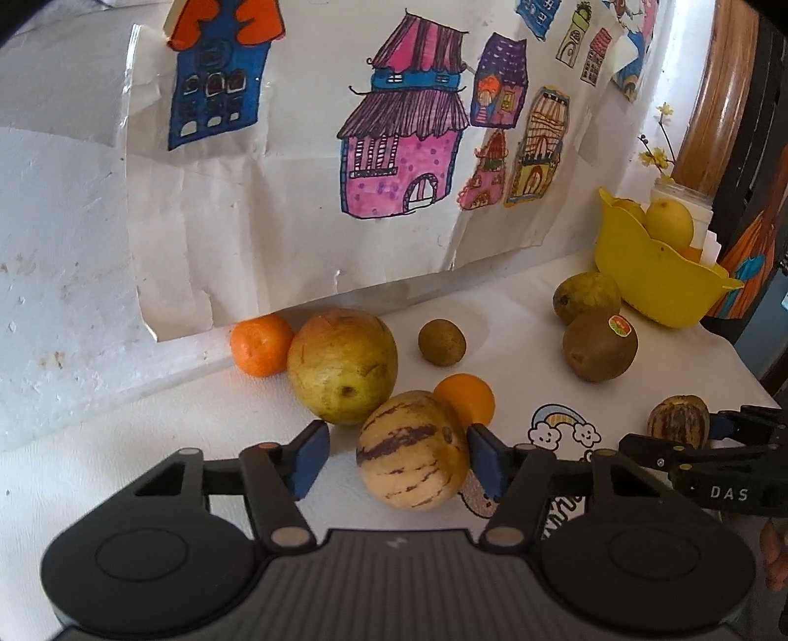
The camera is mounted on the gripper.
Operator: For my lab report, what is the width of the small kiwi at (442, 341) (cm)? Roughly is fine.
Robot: about 3 centimeters
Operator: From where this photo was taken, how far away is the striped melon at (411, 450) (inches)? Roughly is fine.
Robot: about 5 inches
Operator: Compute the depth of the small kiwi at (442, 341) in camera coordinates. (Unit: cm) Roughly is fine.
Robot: about 21 centimeters
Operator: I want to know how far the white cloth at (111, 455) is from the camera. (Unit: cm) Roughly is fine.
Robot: about 12 centimeters
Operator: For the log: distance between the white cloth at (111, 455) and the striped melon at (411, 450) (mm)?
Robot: about 135 millimeters
